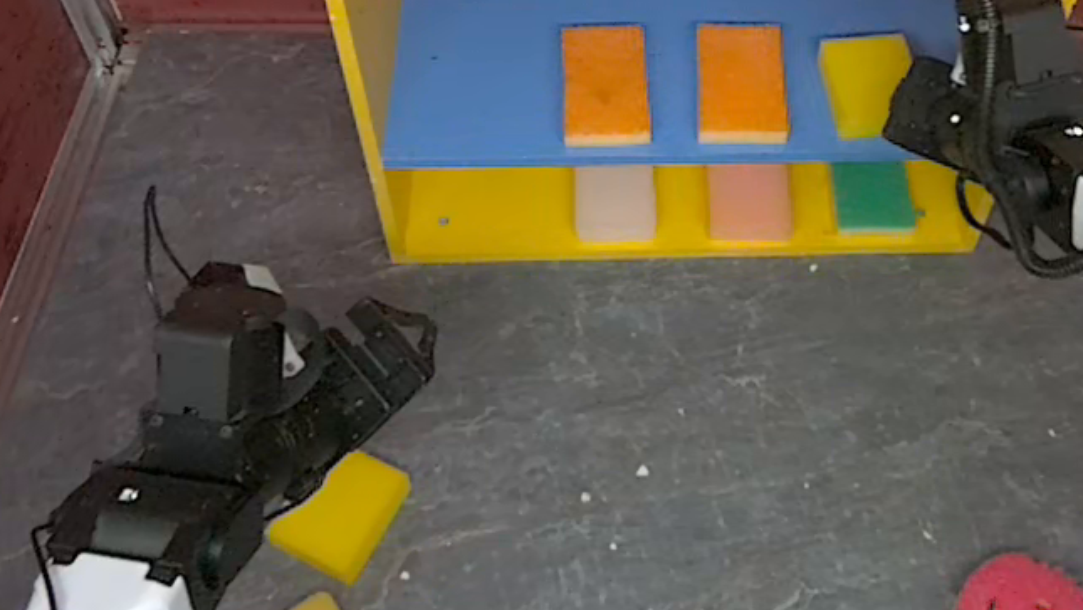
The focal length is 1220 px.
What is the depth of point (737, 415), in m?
0.973
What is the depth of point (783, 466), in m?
0.945
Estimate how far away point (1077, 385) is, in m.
0.991
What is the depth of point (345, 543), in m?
0.876
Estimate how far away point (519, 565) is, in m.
0.893
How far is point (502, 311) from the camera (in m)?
1.032
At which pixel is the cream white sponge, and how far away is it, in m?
(617, 199), 1.060 m
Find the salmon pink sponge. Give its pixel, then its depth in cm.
(751, 199), 107.0 cm
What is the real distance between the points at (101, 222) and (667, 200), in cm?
50.9
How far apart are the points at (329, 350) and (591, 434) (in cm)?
29.1
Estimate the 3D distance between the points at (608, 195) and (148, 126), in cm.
45.6
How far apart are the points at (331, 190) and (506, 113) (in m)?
0.230
